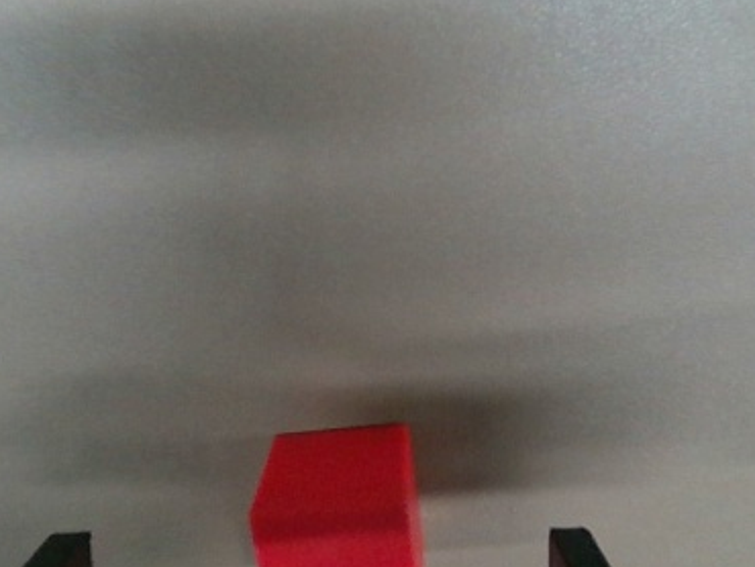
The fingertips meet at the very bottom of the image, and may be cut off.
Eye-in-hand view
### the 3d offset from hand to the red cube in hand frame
The move that takes the tool tip to the red cube, in its own frame, is 0.2 cm right, 0.3 cm up and 1.1 cm forward.

